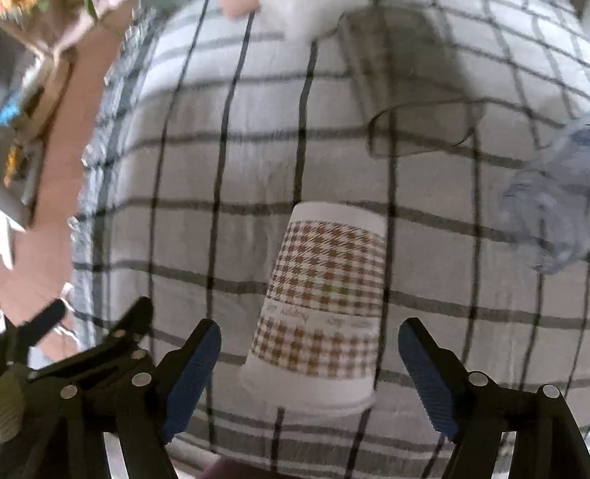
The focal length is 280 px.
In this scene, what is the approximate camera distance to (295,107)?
0.186 metres

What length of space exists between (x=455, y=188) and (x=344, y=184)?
0.073 metres

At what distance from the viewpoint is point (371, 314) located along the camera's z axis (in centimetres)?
12.1

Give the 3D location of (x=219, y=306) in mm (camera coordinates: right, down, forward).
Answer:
(-54, 47, 189)

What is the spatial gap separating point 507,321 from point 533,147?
0.129 m

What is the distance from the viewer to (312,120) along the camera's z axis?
18.2 centimetres

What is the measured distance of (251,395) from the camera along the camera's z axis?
0.180 metres

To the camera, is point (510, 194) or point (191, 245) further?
point (191, 245)

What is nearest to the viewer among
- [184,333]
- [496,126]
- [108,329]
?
[496,126]

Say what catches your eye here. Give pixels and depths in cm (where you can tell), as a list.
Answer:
- paper cup (323, 299): 11.8 cm
- clear plastic cup (568, 189)

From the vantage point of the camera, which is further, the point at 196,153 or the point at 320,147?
the point at 196,153

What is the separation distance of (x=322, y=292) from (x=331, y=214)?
0.120ft

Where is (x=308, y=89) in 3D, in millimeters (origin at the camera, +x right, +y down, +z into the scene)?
(9, -110, 185)

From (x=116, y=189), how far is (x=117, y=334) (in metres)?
0.159

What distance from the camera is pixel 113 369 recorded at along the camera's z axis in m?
0.098

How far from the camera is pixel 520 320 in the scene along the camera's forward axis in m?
0.139

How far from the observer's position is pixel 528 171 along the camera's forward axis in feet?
0.366

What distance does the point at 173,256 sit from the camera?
201 mm
